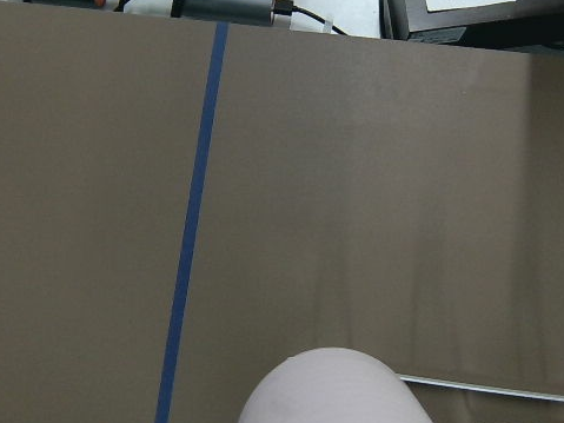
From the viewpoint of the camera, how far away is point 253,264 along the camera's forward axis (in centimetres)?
42.1

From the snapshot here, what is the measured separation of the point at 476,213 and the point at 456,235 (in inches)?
0.91

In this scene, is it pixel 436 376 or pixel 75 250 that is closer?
pixel 436 376

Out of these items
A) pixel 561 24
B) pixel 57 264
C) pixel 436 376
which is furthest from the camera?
pixel 561 24

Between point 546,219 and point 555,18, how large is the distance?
7.64 inches

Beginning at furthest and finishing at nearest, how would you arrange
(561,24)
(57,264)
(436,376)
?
(561,24) → (57,264) → (436,376)

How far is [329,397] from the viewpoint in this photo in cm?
15.6

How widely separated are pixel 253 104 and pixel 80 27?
15.7 cm

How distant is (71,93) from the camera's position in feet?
1.466

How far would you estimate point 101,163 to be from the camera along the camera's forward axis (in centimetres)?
43.8

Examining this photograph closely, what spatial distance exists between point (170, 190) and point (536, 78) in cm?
30.5

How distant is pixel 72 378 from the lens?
0.418 m

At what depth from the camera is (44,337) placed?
423mm

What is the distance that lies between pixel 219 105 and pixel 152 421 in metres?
0.247

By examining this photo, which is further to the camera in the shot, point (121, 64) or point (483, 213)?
point (121, 64)

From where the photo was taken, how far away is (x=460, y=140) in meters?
0.425

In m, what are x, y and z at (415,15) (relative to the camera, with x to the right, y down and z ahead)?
(0.117, -0.173, 0.476)

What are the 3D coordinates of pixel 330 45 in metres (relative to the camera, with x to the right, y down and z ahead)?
(0.039, -0.135, 0.440)

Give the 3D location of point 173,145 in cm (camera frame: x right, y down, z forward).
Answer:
(-8.6, -5.2, 43.7)

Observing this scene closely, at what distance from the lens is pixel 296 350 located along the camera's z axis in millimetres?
412

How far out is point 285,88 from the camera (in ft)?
1.436

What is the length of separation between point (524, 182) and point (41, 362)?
1.299ft

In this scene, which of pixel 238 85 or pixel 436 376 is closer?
pixel 436 376
